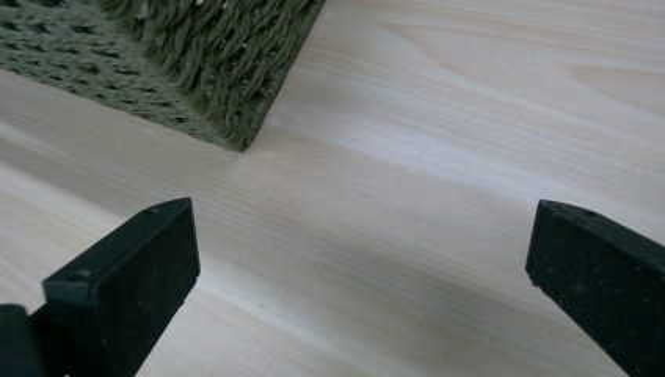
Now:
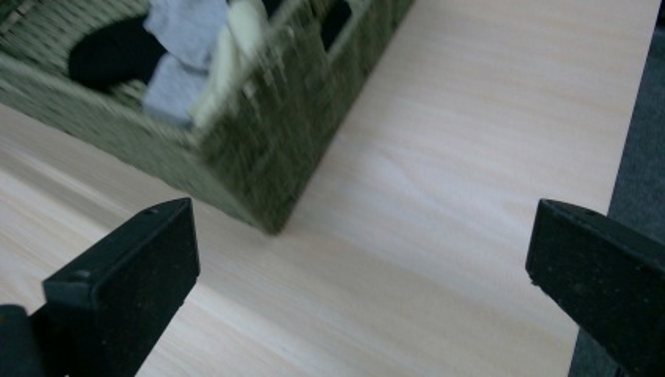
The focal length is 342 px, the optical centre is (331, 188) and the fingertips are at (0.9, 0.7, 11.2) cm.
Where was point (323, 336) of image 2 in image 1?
[317, 284]
